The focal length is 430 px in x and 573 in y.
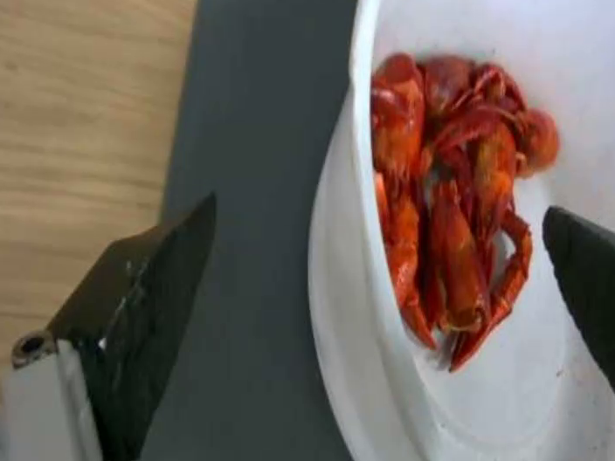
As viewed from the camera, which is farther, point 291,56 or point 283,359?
point 291,56

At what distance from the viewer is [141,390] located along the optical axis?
93mm

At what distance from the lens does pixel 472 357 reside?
20.4 centimetres

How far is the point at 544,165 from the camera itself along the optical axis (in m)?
0.225

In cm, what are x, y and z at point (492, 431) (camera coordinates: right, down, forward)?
(9.0, 7.4, 20.0)

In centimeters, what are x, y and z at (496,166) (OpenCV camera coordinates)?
(9.1, -2.3, 19.7)

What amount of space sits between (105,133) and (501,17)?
0.625 feet

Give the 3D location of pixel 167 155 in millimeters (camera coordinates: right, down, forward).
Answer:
(-61, -25, 193)

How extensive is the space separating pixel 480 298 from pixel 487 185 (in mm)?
45

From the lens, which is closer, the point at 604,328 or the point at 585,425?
the point at 604,328

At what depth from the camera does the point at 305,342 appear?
0.618 feet

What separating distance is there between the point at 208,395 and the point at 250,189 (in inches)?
2.76

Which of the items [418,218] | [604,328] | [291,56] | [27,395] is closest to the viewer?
[27,395]

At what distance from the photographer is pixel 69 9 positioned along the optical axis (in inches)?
7.77

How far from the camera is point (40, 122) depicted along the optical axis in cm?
18.1

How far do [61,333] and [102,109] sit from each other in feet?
0.416

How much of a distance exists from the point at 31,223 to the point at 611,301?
0.193 metres

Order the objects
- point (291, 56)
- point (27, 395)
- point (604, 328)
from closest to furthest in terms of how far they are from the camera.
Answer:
point (27, 395) < point (604, 328) < point (291, 56)

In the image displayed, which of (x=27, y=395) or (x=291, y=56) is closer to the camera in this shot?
(x=27, y=395)

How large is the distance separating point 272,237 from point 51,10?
4.82 inches

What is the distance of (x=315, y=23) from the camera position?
9.41 inches

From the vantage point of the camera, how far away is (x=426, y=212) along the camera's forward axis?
7.50 inches

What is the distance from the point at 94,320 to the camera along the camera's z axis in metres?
0.084
